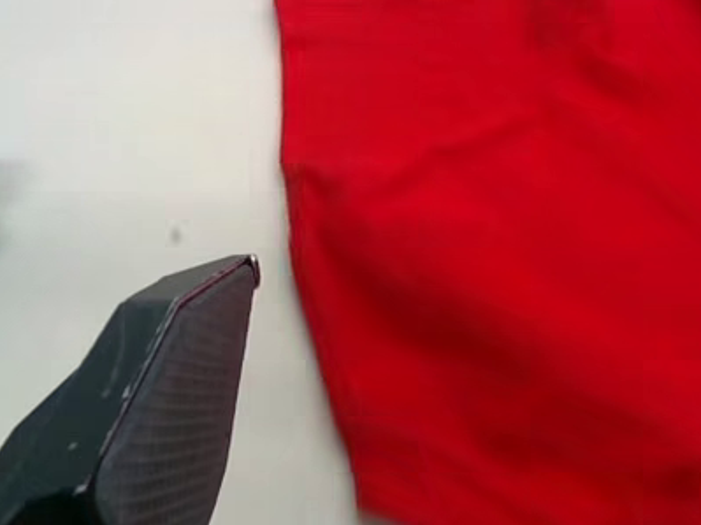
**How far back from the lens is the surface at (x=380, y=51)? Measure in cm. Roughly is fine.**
26

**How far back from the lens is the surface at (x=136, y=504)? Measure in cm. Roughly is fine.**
6

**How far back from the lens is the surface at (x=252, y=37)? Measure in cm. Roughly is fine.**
28

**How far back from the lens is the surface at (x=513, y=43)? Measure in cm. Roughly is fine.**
26

